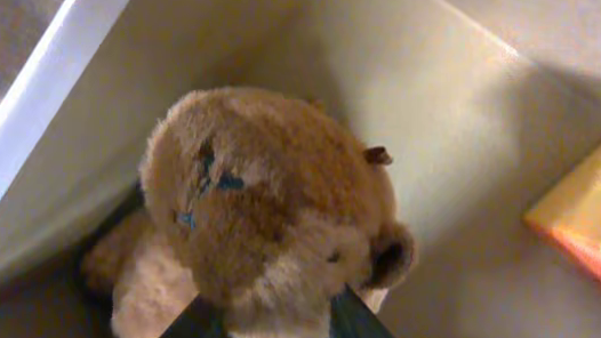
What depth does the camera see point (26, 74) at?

0.075 meters

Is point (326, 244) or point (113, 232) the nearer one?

Point (326, 244)

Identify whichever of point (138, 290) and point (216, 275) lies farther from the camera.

Point (138, 290)

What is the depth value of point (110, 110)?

0.100 meters

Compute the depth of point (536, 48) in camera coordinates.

0.138 meters

